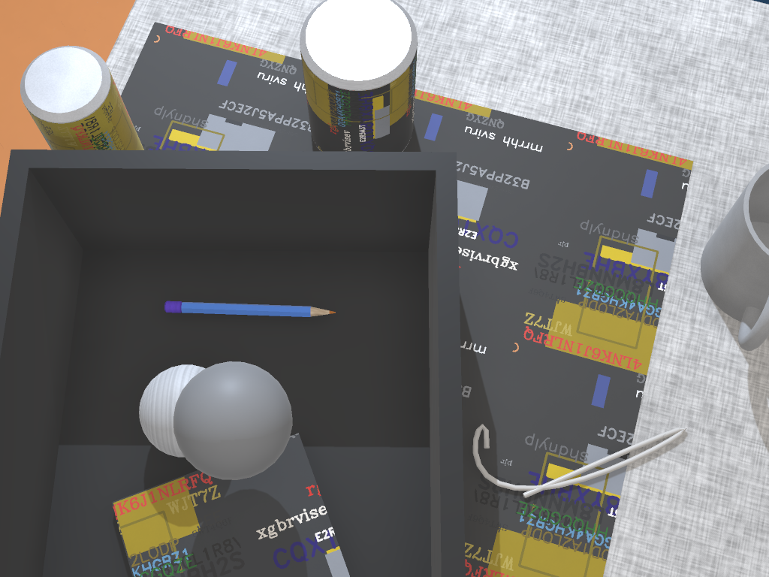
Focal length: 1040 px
Farther one, the spot at [274, 446] or the pencil near [244, 309]? the pencil near [244, 309]
For this image, is the camera closer to the ball near [233, 421] or not, when compared with the spot at [425, 316]? (yes/no) yes
Depth-wise, the can near [360, 75] or the spot at [28, 145]: which comes first? the can near [360, 75]
Need depth of the spot at [667, 158] from the camera. Round it. ~0.74 m
Could you work out the distance between the can near [360, 75] and the ball near [233, 421]? Round it. ~0.23 m
How far does the spot at [468, 260] lie from the point of view of this shot? Round it. ~0.71 m
What's the camera's distance to the spot at [527, 114]? Round it. ~0.76 m
Say the depth of the spot at [410, 295]. Round it. ~0.70 m
